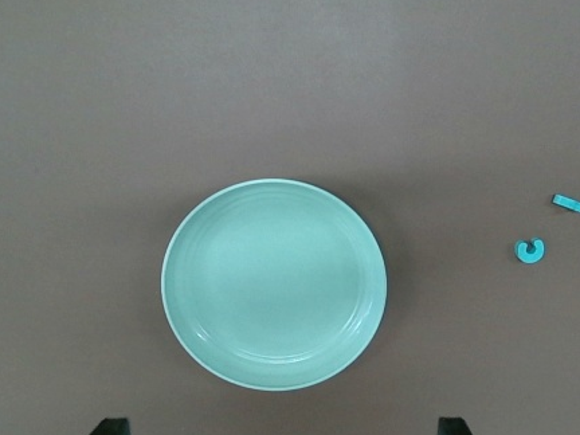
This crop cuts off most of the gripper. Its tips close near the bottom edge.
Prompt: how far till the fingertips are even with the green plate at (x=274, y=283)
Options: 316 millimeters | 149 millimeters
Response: 316 millimeters

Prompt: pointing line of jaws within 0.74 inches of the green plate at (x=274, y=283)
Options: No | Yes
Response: No

